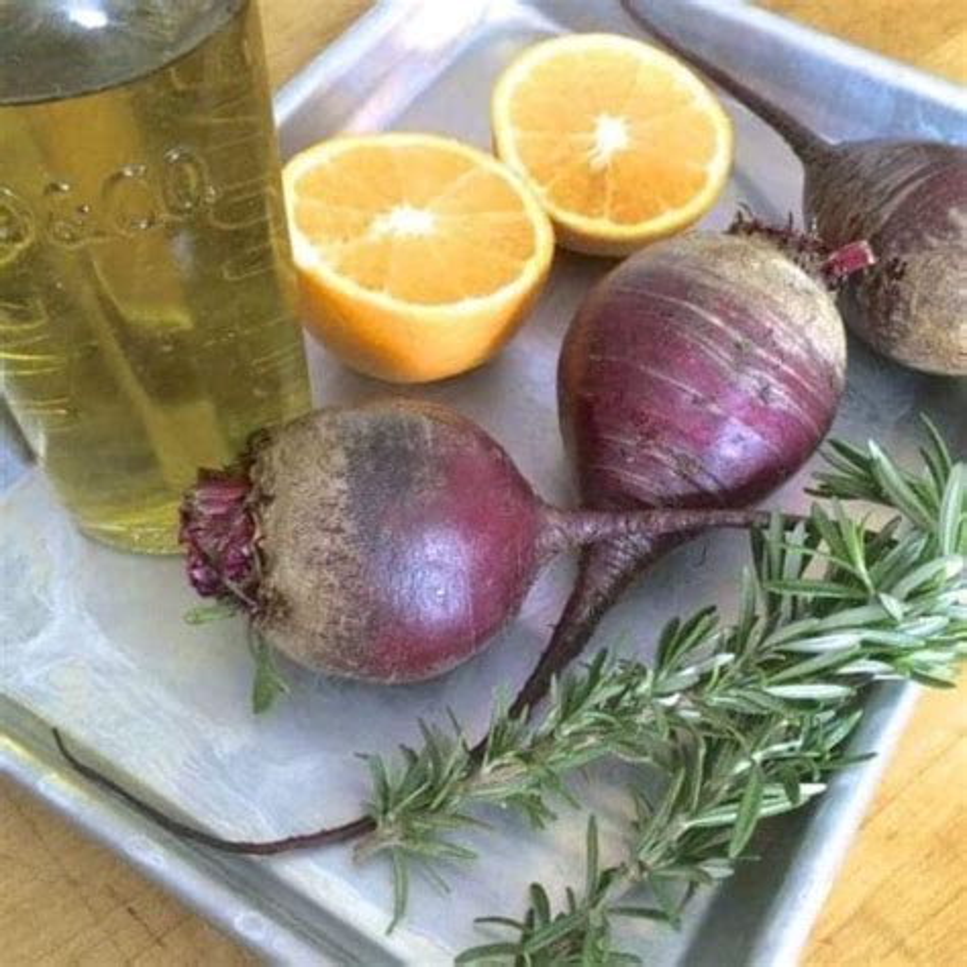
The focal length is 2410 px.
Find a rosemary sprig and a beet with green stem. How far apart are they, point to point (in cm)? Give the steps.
Rosemary sprig: at (710, 708), depth ≈ 57.5 cm
Beet with green stem: at (435, 447), depth ≈ 59.4 cm
Gap across the image ≈ 9.1 cm
Depth gap = 59.4 - 57.5 = 1.9 cm
Distance = sqrt(gap across the image^2 + depth gap^2) = sqrt(9.1^2 + 1.9^2) = 9.3 cm
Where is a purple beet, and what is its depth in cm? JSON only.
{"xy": [386, 539], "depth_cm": 58.0}
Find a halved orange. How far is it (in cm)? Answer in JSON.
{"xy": [413, 251], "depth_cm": 68.0}
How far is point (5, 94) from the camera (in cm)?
56.5
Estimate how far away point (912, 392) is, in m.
0.698
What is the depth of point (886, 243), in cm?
67.0
